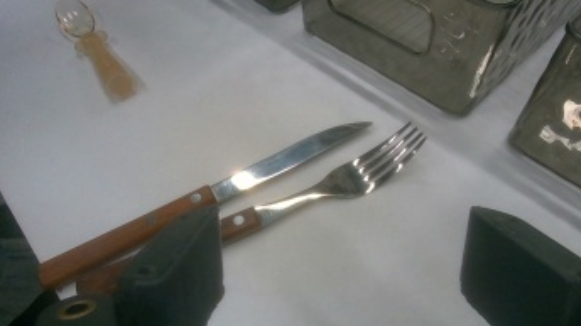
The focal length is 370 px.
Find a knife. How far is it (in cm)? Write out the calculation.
Position in the image: (120, 240)
Opposite edges: (41, 279), (357, 121)
Apparent size = sqrt((357 - 41)**2 + (279 - 121)**2) = 353 px
Real size ~ 19.8 cm
Depth = focal length * real size / apparent size = 370 * 19.8 / 353 = 20.8 cm
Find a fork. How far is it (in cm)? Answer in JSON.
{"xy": [352, 181], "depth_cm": 21.6}
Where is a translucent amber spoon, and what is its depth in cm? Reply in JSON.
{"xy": [76, 21], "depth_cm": 32.4}
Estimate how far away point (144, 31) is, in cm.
31.0
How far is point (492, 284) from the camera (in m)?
0.088
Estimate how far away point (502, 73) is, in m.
0.234
